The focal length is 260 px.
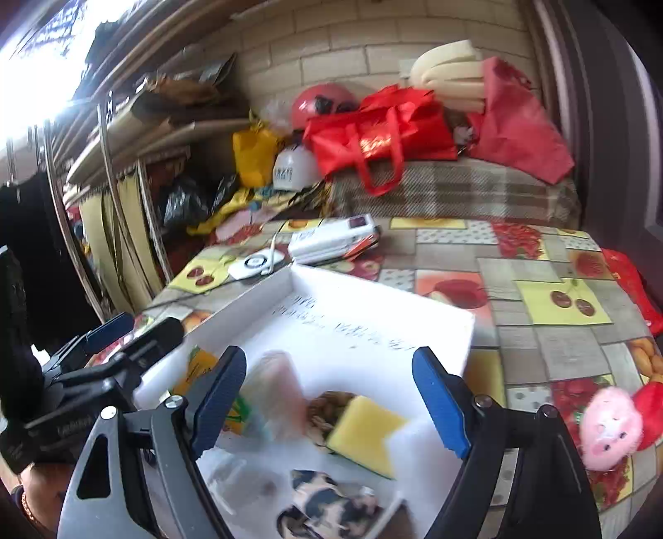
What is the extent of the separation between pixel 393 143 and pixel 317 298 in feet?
1.450

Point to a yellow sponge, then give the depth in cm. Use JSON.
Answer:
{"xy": [365, 431], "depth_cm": 14.0}

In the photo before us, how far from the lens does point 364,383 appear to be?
0.727ft

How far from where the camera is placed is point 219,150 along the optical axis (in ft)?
3.334

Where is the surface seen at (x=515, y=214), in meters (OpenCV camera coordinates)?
(0.480, -0.170, 0.512)

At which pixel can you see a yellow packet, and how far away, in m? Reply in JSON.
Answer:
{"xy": [198, 365], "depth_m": 0.189}

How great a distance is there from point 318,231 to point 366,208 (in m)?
0.301

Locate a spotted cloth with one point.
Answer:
(328, 506)

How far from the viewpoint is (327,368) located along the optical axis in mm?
242

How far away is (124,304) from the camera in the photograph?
1221 mm

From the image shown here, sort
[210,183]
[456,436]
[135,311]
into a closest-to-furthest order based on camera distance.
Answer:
1. [456,436]
2. [210,183]
3. [135,311]

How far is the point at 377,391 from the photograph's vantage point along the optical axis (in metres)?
0.212

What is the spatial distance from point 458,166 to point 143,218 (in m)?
1.152

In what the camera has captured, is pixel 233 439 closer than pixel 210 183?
Yes

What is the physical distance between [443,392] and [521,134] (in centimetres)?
67.4

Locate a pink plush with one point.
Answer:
[609,427]

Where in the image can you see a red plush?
[650,410]

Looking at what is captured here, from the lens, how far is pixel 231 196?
2.905ft

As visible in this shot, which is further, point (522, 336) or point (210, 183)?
point (210, 183)

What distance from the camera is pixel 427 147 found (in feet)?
1.838

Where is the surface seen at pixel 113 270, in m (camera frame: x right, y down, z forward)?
(-1.297, -0.060, 1.133)

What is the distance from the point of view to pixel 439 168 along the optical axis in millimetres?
567
